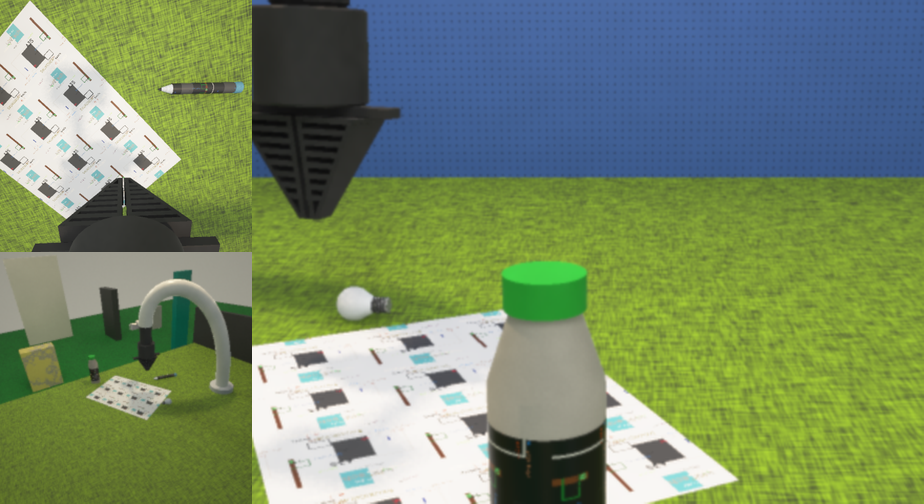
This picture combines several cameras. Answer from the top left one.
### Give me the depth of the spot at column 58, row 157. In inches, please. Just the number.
10.3

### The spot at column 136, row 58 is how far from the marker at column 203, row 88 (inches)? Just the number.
3.8

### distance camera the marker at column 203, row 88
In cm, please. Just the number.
23.2

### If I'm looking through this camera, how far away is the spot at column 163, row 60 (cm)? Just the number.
23.4

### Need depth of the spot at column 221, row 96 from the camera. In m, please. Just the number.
0.252

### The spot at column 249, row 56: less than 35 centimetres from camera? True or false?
true

